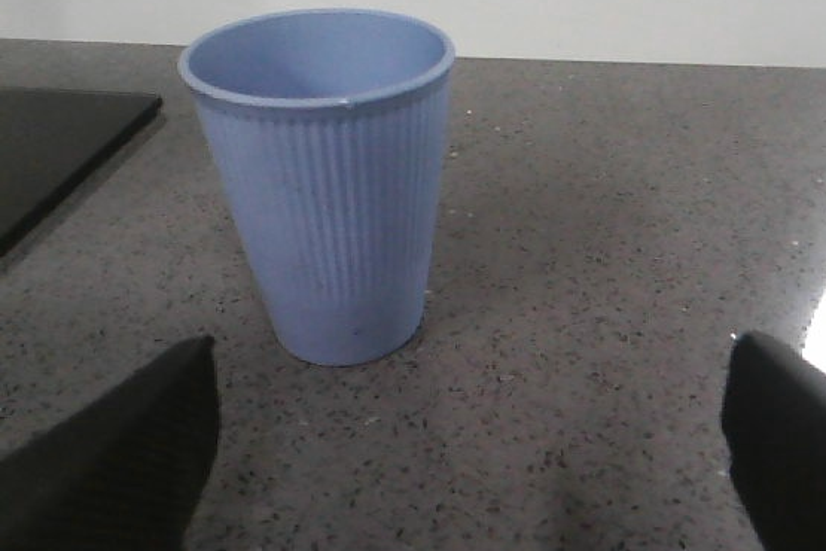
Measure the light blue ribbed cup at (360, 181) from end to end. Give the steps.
True span ≈ 12.3 cm
Edge pixels: (298, 10), (414, 331)
Span in pixels = √((414 − 298)² + (331 − 10)²) = 341 px
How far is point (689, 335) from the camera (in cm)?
27.6
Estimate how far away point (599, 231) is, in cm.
33.7
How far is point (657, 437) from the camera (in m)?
0.236
